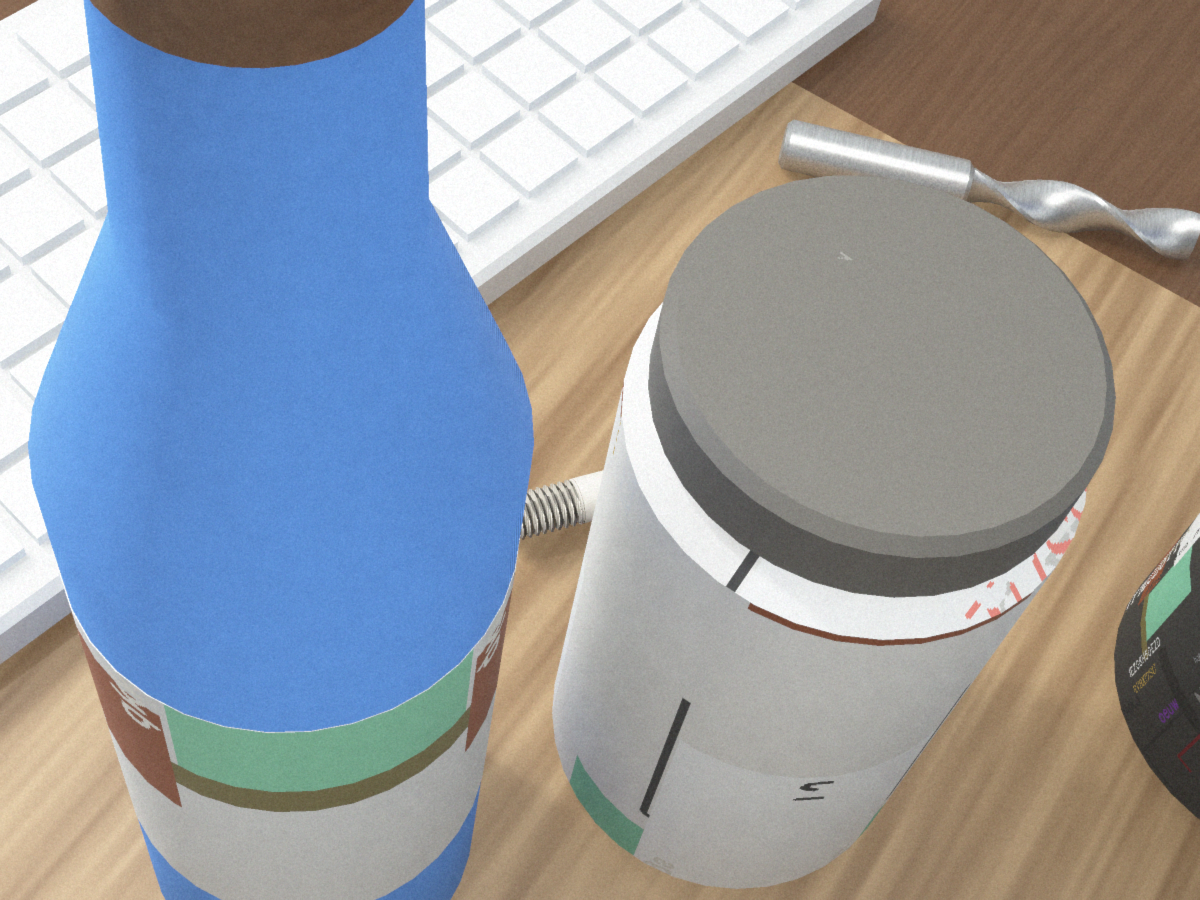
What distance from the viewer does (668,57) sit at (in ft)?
1.377

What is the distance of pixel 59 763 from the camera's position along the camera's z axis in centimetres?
32.5

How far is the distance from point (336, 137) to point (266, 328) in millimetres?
25

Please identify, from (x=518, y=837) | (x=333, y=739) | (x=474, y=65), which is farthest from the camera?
(x=474, y=65)

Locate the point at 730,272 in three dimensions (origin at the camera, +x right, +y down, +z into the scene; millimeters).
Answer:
(18, -24, 235)

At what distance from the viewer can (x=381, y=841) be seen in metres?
0.255

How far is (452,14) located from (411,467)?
256 millimetres

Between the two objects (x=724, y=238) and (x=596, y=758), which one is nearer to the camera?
(x=724, y=238)

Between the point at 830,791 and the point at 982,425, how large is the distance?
8.1cm

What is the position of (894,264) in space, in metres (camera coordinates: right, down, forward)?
(0.041, -0.026, 0.239)

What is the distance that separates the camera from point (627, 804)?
0.307m

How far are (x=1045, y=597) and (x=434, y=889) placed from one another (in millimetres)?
150

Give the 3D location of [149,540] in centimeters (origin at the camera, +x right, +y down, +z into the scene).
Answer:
(-4.8, 1.0, 18.5)

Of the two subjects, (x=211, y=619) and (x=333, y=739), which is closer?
(x=211, y=619)

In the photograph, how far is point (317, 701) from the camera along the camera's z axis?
20.5 cm

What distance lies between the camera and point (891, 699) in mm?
250

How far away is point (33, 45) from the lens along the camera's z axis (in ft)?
1.298

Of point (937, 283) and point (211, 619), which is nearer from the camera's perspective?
point (211, 619)

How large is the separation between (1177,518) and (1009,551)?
0.583 ft

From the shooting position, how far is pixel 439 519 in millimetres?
191

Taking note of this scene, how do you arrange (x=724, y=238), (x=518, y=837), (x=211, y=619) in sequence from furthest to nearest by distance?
(x=518, y=837) → (x=724, y=238) → (x=211, y=619)

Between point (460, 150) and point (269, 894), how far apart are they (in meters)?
0.189

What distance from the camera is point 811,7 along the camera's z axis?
1.432 ft
